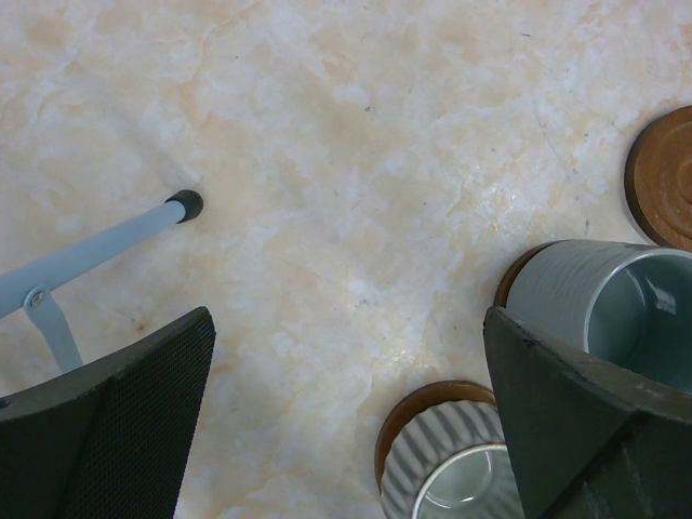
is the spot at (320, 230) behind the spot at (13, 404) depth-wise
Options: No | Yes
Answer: Yes
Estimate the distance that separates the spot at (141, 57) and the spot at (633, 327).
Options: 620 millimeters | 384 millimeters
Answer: 384 millimeters
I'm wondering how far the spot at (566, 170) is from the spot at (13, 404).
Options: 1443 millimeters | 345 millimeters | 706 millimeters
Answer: 345 millimeters
